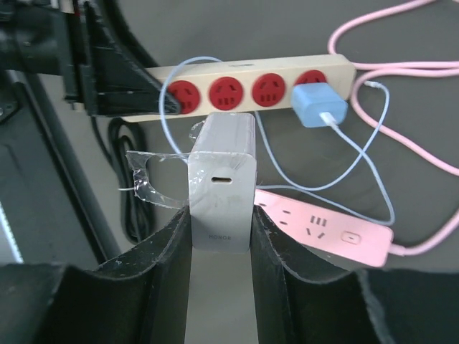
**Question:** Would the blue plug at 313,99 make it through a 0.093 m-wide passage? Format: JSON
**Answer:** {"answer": true}

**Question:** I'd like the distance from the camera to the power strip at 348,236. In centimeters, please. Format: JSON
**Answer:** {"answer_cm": 29.6}

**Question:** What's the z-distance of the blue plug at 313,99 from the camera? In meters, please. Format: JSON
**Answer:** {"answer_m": 0.265}

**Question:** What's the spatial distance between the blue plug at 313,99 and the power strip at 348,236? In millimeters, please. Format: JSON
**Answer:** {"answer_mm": 148}

